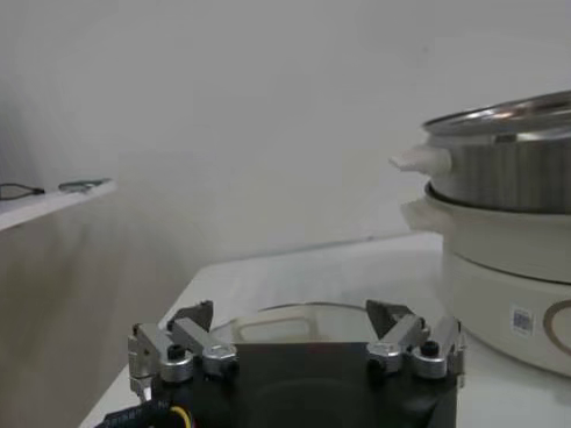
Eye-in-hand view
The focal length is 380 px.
Compare the surface at (308, 276) with the surface at (164, 143): which one is closer to the camera? -> From the camera's viewpoint, the closer of the surface at (308, 276) and the surface at (164, 143) is the surface at (308, 276).
Calculate the distance from the surface at (215, 232) to the cover seen at (285, 314). It may not be in the frame, in which case answer 'can't see it'. -> The surface at (215, 232) and the cover seen at (285, 314) are 42.6 centimeters apart.
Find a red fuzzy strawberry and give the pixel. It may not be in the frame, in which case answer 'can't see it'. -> can't see it
